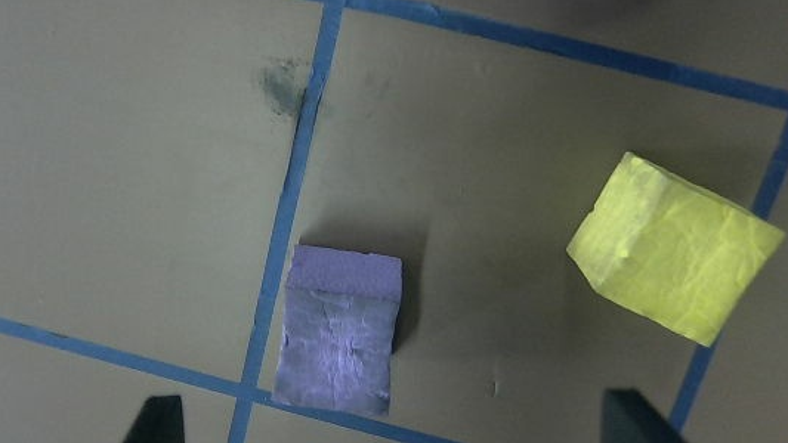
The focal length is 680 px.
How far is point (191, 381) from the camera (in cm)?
41.0
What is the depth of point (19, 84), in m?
0.38
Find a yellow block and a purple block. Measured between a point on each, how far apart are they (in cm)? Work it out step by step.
Yellow block: pixel (676, 247), depth ≈ 30.4 cm
Purple block: pixel (339, 330), depth ≈ 33.0 cm
Offset across the image ≈ 15.6 cm
Depth offset = 33.0 - 30.4 = 2.6 cm
Straight-line distance = sqrt(offset across the image^2 + depth offset^2) = sqrt(15.6^2 + 2.6^2) = 15.8 cm
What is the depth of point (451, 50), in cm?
35.3
